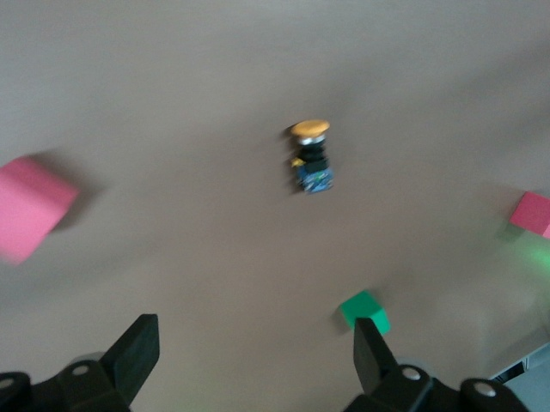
Q: From this vantage point, how far off is the surface at column 125, row 148?
Options: 122 mm | 340 mm | 203 mm
A: 340 mm
Q: please estimate depth for the surface at column 219, row 109
Options: 516 mm | 356 mm
A: 356 mm
Q: distance from the surface at column 219, row 109 to the surface at column 160, row 390?
Options: 253 mm | 397 mm
A: 397 mm
Q: Is the surface at column 360, row 156 at a shallower depth than the surface at column 445, row 299?
Options: No | Yes
A: Yes
Q: camera to the surface at column 160, row 390 distance pls
Options: 50 mm | 471 mm | 106 mm | 223 mm
A: 471 mm
